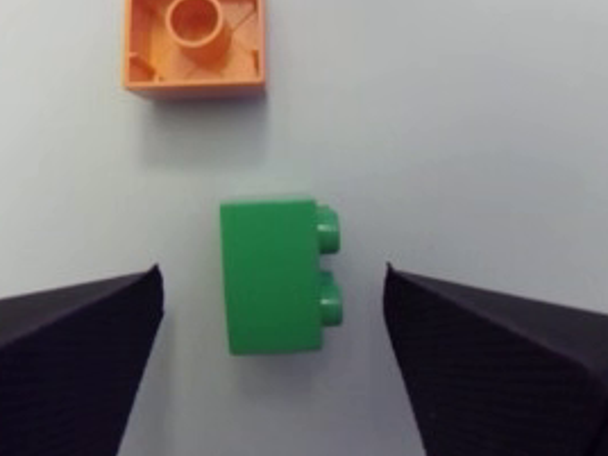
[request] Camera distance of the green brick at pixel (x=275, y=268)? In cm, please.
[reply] 10.2 centimeters
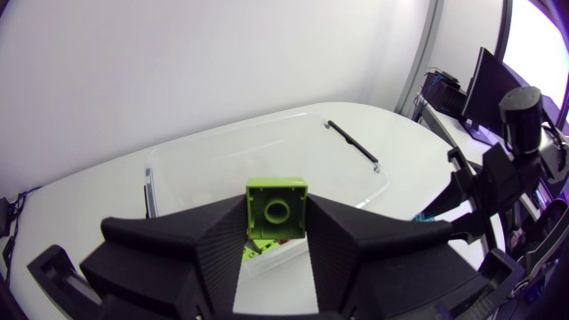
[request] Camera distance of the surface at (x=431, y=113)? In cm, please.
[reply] 99.3 centimeters
